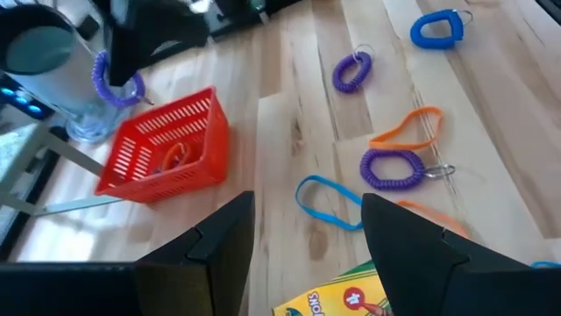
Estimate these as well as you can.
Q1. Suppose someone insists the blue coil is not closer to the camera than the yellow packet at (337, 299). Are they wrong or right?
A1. right

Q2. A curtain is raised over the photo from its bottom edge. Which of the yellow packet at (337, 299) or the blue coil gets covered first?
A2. the yellow packet

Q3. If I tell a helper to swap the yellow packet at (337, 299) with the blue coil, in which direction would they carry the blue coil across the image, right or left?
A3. left

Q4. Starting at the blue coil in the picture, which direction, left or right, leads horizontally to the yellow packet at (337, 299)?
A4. left

